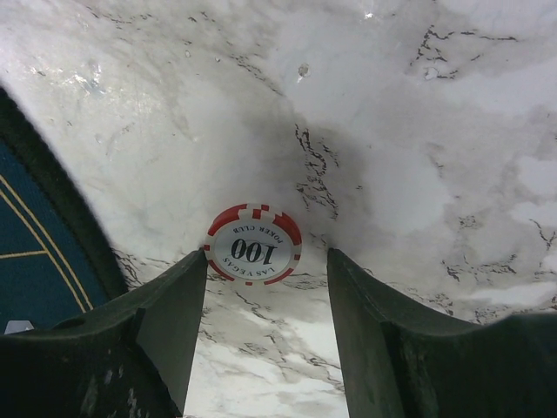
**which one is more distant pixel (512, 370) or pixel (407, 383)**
Pixel (407, 383)

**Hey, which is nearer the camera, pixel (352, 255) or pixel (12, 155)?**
Pixel (12, 155)

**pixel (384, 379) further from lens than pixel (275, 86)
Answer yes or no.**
No

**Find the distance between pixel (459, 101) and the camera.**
11.1 cm

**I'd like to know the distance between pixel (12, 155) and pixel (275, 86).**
9.5 cm

